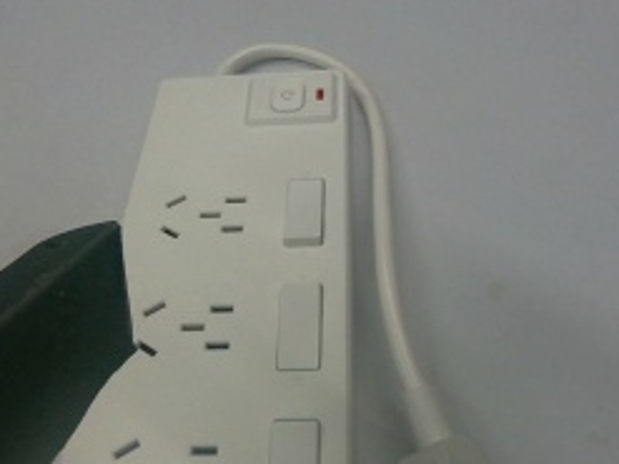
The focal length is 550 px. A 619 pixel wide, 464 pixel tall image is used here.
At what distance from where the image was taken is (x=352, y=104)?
258 millimetres

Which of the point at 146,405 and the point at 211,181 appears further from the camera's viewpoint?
the point at 211,181

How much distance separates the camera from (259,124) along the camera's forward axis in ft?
0.745

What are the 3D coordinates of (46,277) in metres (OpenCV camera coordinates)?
(-0.034, 0.006, 0.074)

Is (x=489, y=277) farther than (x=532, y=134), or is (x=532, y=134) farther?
(x=532, y=134)

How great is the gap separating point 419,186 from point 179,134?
4.11 inches

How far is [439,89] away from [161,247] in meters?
0.151

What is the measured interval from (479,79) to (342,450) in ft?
0.614

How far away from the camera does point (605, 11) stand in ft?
0.908

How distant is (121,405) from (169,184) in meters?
0.084

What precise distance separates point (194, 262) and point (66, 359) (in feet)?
0.394

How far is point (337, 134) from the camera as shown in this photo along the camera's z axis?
21.9 centimetres

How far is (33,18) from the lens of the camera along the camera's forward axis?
0.329m

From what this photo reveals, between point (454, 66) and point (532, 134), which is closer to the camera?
point (532, 134)

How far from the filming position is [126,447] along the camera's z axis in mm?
166

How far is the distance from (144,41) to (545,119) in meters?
0.218

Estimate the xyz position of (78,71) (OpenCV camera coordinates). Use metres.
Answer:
(-0.125, -0.087, 0.298)

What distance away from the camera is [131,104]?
27.9 centimetres

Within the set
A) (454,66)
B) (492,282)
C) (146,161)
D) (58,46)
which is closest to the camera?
(492,282)

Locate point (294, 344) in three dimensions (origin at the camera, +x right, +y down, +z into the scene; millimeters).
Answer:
(-4, 35, 175)

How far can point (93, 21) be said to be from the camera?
1.053ft

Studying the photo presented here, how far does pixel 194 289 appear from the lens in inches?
7.50

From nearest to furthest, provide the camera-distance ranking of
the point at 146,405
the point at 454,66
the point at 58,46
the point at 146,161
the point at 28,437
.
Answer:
the point at 28,437
the point at 146,405
the point at 146,161
the point at 454,66
the point at 58,46
